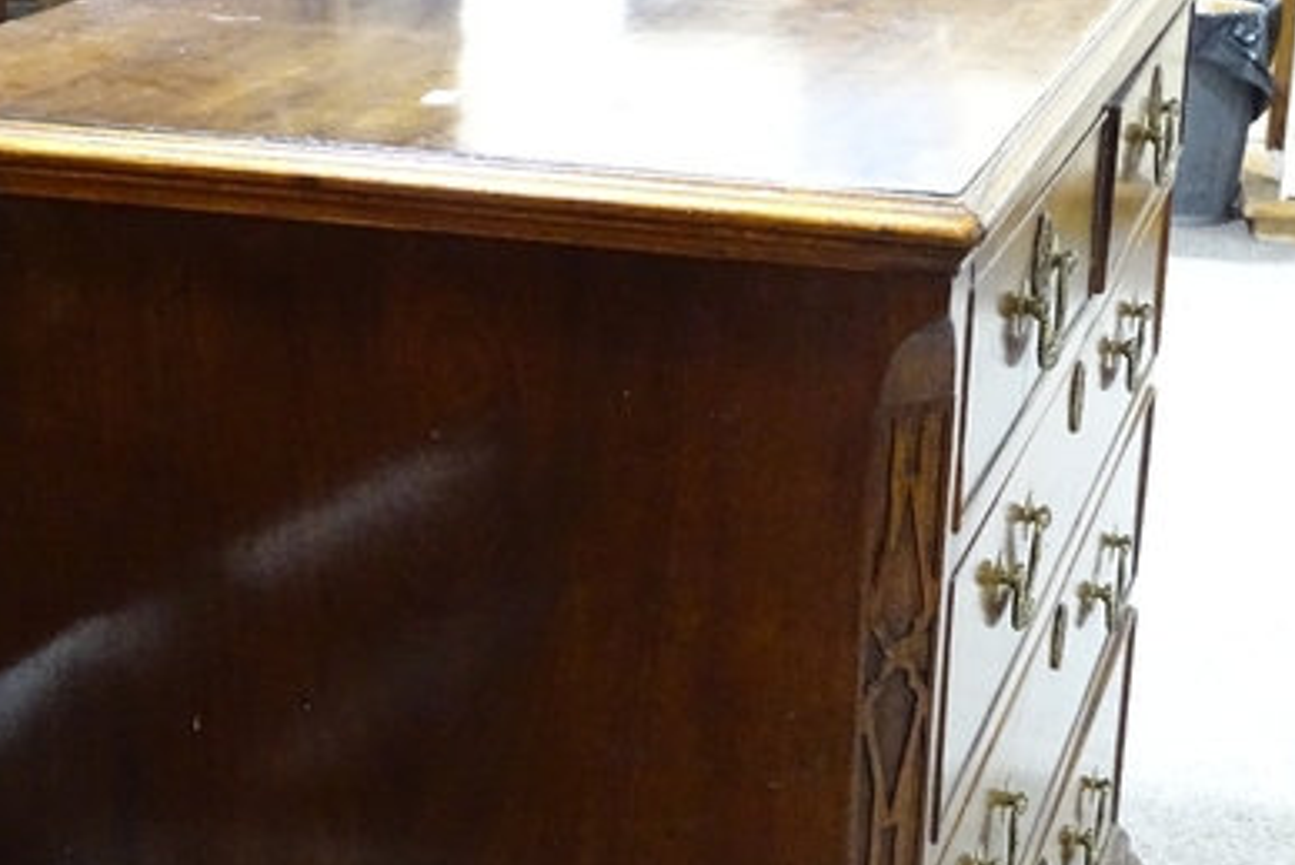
[request] Tell me the distance from the viewpoint to the brass drawer handle near (1049, 292). Give it in m. A rough figure will do. Format: JSON
[reply] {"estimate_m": 2.0}
[request] Please estimate how far the dark wooden panel near (398, 846) lies from the brass drawer handle near (1049, 292). Give it in m. A rough figure will do. Format: JSON
[reply] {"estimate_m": 0.4}
[request] The dark wooden panel near (398, 846) is how far from the camera in m? A rough figure will do. Format: JSON
[reply] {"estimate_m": 1.9}
